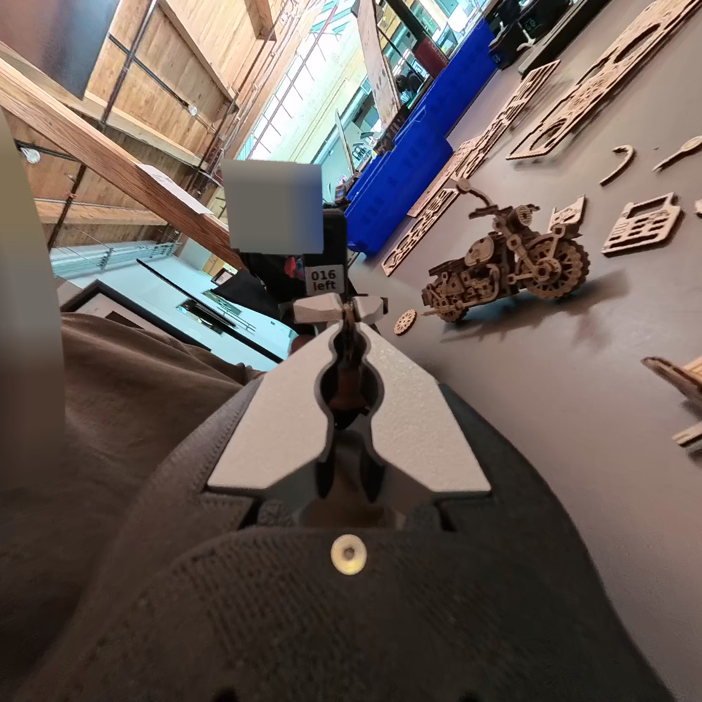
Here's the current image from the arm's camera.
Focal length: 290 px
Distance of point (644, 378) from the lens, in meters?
0.122

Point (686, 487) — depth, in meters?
0.096

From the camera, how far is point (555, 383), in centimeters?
15.2

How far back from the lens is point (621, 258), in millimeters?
162

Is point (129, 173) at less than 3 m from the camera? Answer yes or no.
Yes

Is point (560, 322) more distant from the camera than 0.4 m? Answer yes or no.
No

